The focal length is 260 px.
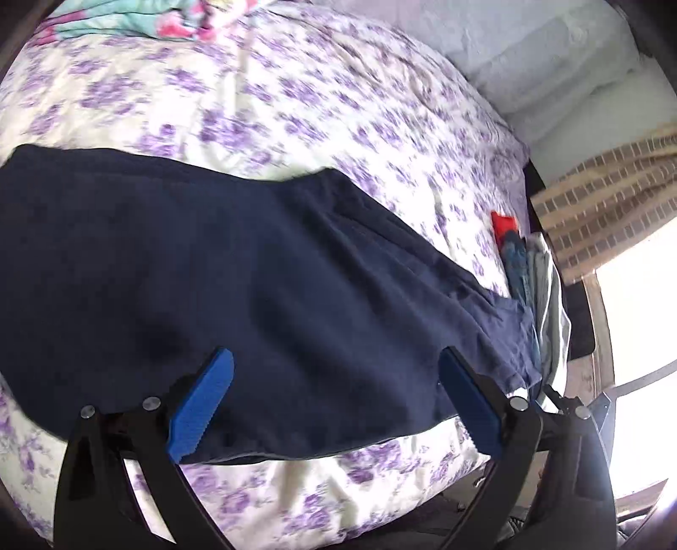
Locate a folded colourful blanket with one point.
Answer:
(140, 21)

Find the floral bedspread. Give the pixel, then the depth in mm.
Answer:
(338, 105), 345 mm

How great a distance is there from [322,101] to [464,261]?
12.99 inches

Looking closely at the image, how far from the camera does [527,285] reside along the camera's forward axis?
0.456m

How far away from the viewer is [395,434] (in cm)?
18.1

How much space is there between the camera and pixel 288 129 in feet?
0.873

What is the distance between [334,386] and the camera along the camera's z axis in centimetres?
17.1

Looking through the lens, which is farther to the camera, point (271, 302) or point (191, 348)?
point (271, 302)

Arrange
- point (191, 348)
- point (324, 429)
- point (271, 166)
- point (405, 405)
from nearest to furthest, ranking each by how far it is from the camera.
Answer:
point (191, 348) → point (324, 429) → point (405, 405) → point (271, 166)

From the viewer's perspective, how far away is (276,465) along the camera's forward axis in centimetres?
15.3

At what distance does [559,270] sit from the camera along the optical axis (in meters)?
0.680

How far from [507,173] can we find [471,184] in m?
0.304

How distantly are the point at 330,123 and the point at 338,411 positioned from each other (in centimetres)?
34.0

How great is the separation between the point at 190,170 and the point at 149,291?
0.309ft

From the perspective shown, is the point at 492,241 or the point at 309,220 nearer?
the point at 309,220

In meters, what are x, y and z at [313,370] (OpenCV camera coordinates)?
(-0.014, 0.062, 0.168)

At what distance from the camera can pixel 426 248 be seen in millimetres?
283

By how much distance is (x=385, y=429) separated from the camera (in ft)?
0.579

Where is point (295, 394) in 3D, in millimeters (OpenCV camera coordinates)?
(-26, 75, 156)
